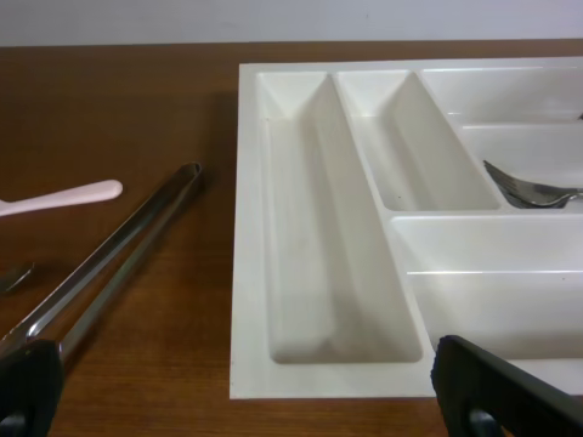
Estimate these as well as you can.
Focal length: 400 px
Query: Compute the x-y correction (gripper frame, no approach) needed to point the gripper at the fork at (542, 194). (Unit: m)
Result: You'd move 0.243 m right and 0.052 m down.
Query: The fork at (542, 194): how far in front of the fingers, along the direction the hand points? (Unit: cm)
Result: Still 23.0 cm.
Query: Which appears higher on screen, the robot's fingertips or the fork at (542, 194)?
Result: In the picture, the fork at (542, 194) appears higher than the robot's fingertips.
